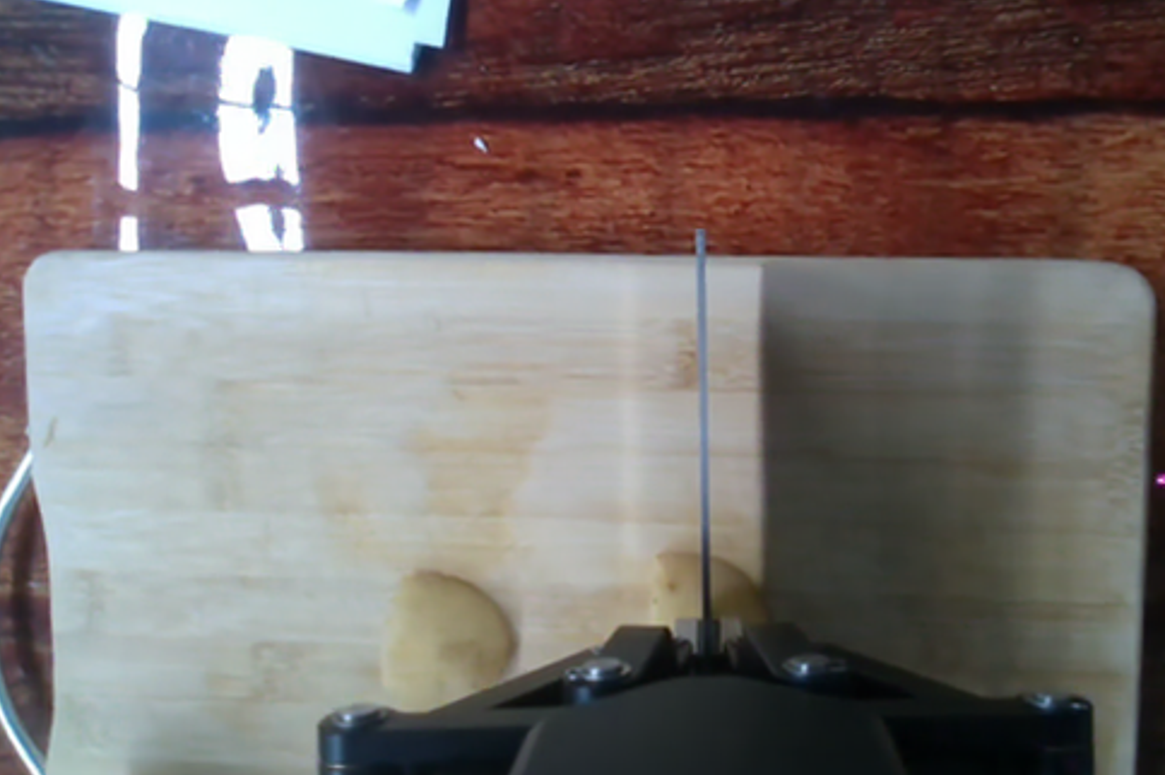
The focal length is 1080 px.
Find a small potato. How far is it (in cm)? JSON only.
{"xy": [448, 643], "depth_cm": 31.7}
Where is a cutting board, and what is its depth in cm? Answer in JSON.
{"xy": [330, 422], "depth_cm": 32.6}
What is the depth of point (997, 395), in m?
0.31
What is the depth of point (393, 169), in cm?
33.7
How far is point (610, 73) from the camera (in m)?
0.33
